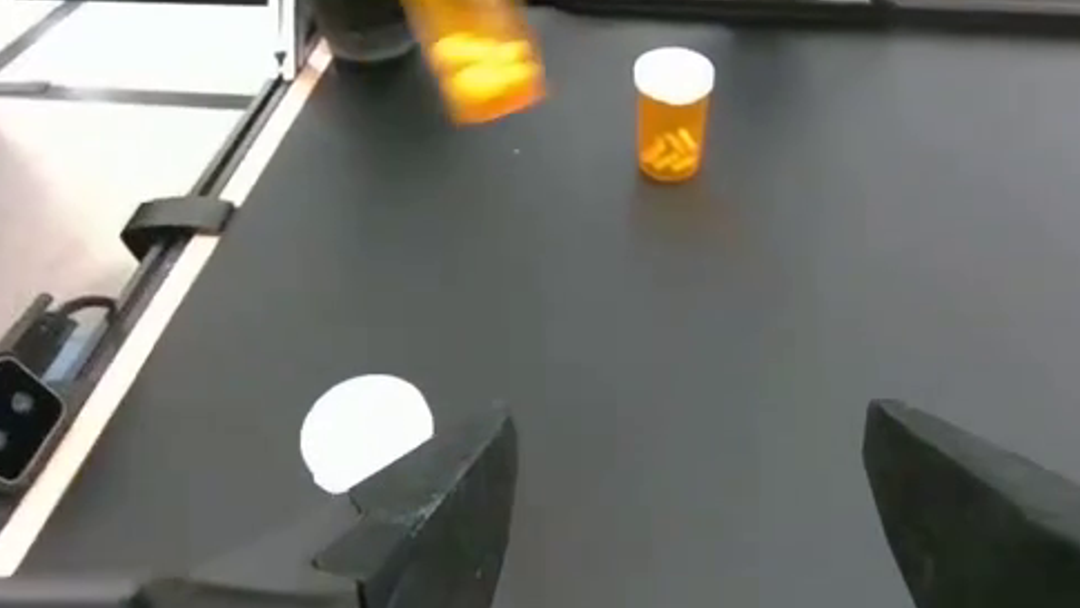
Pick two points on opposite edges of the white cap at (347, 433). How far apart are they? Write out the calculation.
Actual size ≈ 4.4 cm
Opposite edges: (306, 459), (418, 390)
Apparent size = √((418 − 306)² + (459 − 390)²) = 132 px
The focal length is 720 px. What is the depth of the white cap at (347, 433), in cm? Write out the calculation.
Distance = focal length × actual size / apparent size = 720 × 4.4 / 132 = 24.0 cm
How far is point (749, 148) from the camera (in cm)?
47.6
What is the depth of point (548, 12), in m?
0.596
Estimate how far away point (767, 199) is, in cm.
44.2
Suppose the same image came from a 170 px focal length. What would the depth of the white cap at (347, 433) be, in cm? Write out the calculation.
Distance = focal length × actual size / apparent size = 170 × 4.4 / 132 = 5.7 cm
